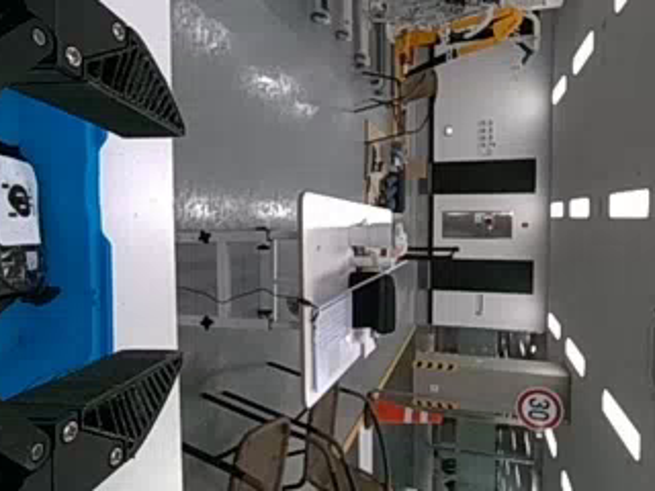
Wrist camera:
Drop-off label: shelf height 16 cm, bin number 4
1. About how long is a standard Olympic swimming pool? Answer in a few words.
50 metres
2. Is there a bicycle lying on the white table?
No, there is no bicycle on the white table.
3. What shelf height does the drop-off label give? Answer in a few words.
16 cm
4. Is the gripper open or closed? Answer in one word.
Open
5. I'd like to know which is nearer the camera: the spot near column 13, row 209 or pixel column 230, row 144.
spot near column 13, row 209
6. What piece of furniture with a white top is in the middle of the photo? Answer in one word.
Table
